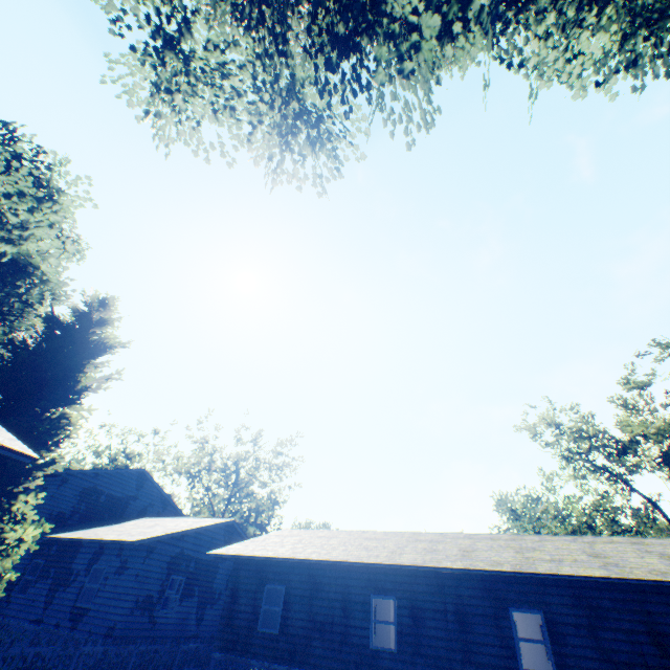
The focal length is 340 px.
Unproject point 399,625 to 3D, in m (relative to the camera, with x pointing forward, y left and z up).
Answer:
(12.48, -2.40, -10.83)

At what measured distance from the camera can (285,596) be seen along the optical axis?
14609 mm

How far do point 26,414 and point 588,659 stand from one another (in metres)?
22.2

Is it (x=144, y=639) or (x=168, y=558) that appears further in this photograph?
(x=168, y=558)

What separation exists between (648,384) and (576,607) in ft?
70.5

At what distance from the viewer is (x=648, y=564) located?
1113cm

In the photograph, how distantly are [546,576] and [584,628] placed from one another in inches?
73.7

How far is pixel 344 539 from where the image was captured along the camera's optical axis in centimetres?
1734

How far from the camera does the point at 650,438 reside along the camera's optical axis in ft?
83.6

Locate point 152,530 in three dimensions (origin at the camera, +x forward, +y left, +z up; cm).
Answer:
(1755, 957, -1023)

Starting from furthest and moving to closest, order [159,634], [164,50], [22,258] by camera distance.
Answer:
[22,258]
[159,634]
[164,50]

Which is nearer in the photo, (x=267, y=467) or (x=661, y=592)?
(x=661, y=592)

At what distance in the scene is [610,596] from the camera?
10.9 meters

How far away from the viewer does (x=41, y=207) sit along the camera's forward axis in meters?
16.2

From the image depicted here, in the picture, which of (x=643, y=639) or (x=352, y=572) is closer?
(x=643, y=639)

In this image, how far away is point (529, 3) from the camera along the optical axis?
13.6 meters

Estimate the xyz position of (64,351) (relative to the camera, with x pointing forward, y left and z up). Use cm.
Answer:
(1500, 1212, -73)

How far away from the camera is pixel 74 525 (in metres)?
21.1

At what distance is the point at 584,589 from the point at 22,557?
27.3 meters

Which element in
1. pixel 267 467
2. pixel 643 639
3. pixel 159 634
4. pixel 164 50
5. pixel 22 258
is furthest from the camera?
pixel 267 467

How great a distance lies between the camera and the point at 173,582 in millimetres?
24688

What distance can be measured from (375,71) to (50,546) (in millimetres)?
28503

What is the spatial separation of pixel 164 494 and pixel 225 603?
604 inches
